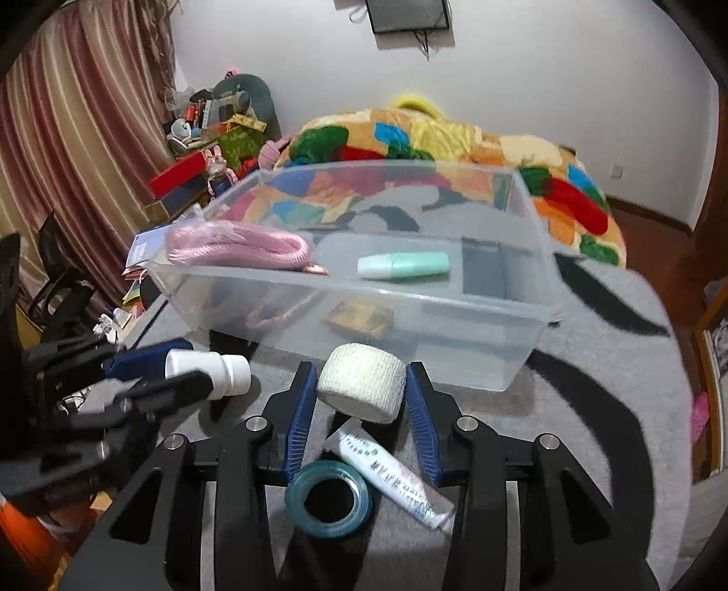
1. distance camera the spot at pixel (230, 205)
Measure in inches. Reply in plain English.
It's roughly 9.3 in from the lens.
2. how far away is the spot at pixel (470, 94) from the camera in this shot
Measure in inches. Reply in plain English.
Its depth is about 44.3 in.
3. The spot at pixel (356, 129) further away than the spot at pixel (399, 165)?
yes
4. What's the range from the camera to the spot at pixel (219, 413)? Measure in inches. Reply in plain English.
Looks like 6.3 in.
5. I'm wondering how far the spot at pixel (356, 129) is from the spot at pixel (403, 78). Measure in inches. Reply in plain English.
Just about 39.2 in.
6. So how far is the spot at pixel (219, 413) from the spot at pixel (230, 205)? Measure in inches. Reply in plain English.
About 7.3 in apart.
